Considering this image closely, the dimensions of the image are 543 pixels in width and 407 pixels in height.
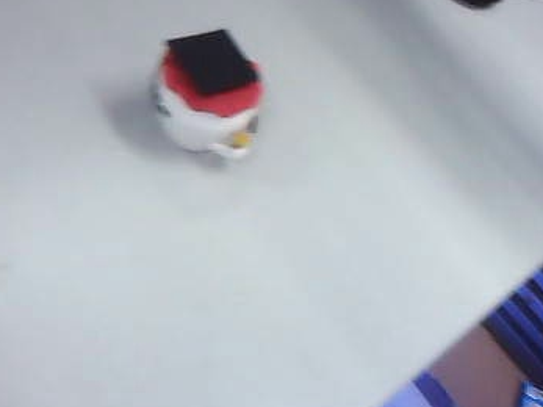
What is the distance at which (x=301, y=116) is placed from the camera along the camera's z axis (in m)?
0.43

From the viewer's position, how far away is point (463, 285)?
15.43 inches

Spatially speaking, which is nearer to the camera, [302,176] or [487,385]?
[302,176]

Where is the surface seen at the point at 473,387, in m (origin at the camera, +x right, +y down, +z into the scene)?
(0.359, 0.328, 1.237)

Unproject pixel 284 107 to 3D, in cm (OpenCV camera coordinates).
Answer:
(0.8, -5.8, 42.6)

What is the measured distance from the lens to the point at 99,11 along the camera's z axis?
16.56 inches

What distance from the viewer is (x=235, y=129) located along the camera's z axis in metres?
0.36

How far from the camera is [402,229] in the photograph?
401 mm

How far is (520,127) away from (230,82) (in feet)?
0.79

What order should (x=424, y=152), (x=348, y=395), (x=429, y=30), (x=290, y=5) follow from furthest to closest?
1. (x=429, y=30)
2. (x=290, y=5)
3. (x=424, y=152)
4. (x=348, y=395)

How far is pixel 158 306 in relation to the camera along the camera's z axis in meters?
0.33

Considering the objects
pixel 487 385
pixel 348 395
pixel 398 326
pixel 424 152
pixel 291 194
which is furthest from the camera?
pixel 487 385

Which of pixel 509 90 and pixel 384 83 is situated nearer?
pixel 384 83

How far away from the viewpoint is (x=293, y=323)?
0.34 m

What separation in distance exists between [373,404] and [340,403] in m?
0.02

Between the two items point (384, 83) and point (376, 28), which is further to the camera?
point (376, 28)

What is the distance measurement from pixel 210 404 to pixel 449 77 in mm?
298

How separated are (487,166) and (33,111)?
274mm

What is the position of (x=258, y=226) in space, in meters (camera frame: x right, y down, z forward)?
(-0.006, 0.012, 0.371)

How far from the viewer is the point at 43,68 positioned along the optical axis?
1.262 feet

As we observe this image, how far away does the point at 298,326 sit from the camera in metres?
0.34

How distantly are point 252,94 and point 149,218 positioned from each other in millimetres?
79

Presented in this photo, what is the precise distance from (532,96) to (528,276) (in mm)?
164
